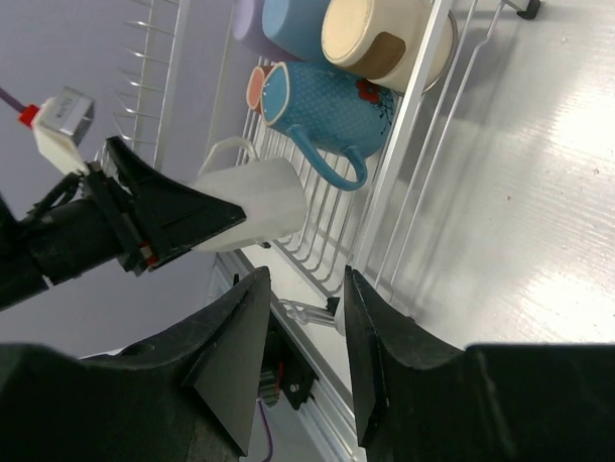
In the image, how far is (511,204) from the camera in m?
0.312

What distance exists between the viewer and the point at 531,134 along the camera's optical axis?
0.983 ft

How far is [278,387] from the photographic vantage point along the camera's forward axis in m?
0.586

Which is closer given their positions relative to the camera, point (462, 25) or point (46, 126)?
point (46, 126)

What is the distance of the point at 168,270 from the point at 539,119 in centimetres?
71.1

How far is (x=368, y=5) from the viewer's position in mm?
270

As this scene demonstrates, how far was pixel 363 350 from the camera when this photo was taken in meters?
0.087

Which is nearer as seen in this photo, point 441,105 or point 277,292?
point 441,105

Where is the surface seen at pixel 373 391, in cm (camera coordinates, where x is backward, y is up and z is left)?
(-6.9, -2.8, -1.2)

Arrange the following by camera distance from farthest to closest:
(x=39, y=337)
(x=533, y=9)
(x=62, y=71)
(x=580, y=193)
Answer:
1. (x=39, y=337)
2. (x=62, y=71)
3. (x=533, y=9)
4. (x=580, y=193)

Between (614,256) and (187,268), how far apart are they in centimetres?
73.6

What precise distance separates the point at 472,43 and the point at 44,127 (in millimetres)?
360

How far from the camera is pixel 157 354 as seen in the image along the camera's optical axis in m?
0.072

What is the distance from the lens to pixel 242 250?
0.750 metres

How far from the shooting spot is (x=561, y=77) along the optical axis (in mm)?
283

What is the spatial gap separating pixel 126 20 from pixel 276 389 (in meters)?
0.592

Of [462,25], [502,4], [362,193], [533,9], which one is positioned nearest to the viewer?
[533,9]

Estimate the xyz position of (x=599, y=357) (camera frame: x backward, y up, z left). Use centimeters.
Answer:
(-3.2, -1.1, -2.4)

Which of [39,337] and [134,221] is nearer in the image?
[134,221]

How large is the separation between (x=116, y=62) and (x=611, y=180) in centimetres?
64.6

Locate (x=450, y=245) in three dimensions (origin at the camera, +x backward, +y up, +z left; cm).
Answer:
(-36.0, -1.3, -13.1)

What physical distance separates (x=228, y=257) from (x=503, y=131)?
582mm

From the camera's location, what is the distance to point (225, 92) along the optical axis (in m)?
0.634
